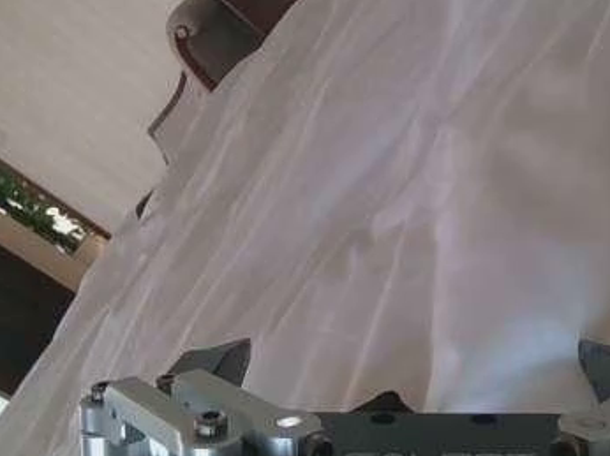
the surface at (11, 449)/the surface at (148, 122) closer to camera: The surface at (11, 449)
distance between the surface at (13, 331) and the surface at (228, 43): 2.79 m
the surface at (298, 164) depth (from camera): 0.57 m
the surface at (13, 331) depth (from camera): 4.93 m
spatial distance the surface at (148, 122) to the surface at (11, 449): 3.54 m
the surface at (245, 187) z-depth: 0.68 m
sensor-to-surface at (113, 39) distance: 3.91 m
